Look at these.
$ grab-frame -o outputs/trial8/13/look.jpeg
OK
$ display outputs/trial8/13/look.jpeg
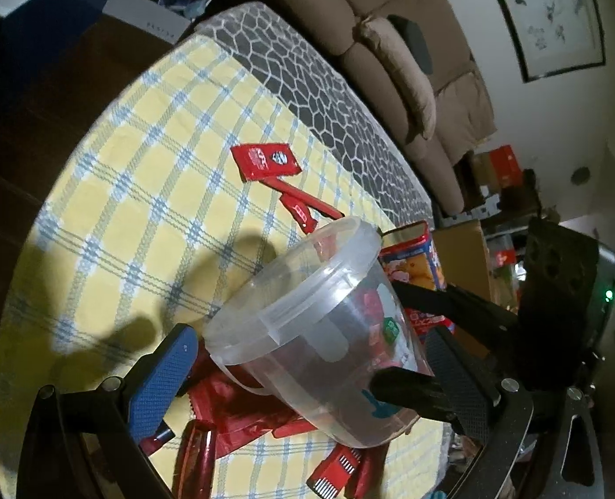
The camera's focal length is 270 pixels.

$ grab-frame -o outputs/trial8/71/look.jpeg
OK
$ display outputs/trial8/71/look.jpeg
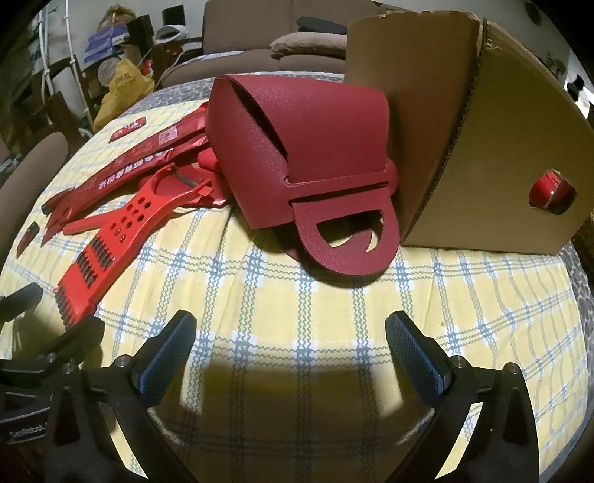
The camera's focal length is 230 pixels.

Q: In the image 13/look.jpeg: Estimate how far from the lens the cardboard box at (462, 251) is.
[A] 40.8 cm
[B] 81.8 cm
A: [A]
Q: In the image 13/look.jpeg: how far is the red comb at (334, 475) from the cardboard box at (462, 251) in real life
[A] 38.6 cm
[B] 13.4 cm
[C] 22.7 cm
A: [A]
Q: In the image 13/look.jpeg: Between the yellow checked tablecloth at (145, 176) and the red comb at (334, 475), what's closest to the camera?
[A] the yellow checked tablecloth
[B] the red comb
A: [A]
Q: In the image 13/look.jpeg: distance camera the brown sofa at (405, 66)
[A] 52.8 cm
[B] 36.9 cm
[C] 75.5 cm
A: [C]
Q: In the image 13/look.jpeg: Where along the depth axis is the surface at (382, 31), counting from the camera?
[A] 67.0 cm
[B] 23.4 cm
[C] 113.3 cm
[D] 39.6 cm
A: [A]
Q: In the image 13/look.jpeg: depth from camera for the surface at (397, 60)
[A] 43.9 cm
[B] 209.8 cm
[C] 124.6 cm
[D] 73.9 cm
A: [D]
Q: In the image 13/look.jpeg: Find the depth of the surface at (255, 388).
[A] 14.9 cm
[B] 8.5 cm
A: [A]
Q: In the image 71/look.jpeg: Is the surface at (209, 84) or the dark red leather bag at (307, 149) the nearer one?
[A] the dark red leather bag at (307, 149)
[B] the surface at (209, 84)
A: [A]
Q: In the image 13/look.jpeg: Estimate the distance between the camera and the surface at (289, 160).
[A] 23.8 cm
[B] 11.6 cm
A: [A]
